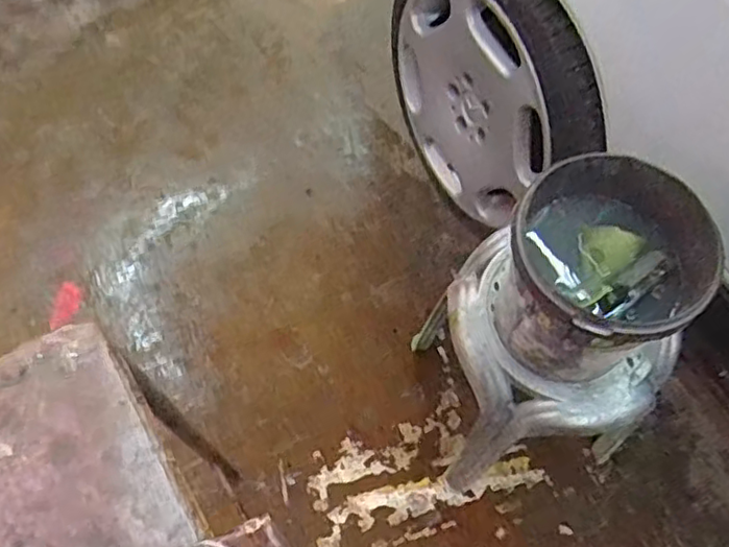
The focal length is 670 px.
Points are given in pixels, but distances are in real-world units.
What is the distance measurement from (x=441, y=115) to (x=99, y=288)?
78.9 cm

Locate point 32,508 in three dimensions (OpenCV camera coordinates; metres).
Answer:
(-0.265, 0.188, 0.538)

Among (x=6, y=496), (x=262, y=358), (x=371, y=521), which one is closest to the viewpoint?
(x=6, y=496)

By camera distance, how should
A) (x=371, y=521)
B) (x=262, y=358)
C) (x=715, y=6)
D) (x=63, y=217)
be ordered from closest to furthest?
(x=715, y=6) < (x=371, y=521) < (x=262, y=358) < (x=63, y=217)

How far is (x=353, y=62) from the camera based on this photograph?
64.35 inches

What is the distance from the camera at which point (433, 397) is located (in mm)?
1297

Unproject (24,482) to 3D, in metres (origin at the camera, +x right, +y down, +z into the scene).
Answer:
(-0.276, 0.170, 0.548)

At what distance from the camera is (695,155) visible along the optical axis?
91.5 centimetres

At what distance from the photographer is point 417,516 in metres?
1.20

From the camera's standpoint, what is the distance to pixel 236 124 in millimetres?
1580

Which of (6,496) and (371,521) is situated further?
(371,521)

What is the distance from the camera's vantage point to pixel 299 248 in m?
1.42

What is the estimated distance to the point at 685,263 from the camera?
2.494 ft

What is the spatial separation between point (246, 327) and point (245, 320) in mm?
14

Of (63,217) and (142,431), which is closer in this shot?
(142,431)

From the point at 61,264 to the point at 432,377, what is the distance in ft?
2.67

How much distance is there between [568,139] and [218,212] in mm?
783

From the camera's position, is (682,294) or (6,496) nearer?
(6,496)

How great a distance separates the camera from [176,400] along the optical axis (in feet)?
4.32

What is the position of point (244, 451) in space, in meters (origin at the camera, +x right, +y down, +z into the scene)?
(-0.224, 0.333, 1.256)

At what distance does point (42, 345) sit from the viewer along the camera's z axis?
602 mm

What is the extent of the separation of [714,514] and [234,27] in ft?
4.99

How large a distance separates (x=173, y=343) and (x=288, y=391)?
0.26 meters
